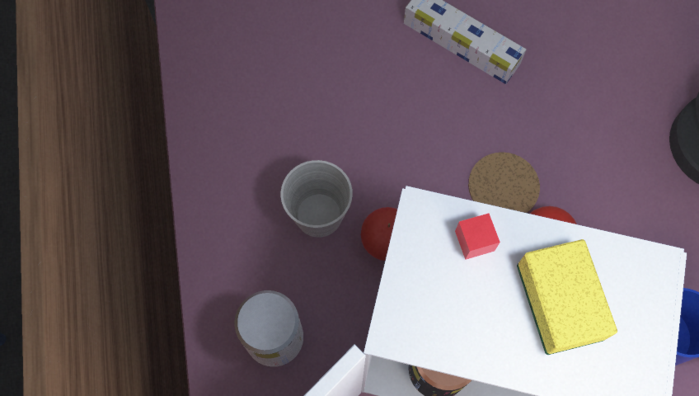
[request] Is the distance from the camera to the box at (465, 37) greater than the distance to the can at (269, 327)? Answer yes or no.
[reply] Yes
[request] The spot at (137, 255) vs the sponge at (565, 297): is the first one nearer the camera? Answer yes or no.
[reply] No
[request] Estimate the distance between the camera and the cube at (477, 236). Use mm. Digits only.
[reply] 717
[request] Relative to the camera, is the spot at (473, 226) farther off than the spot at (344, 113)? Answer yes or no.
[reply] No
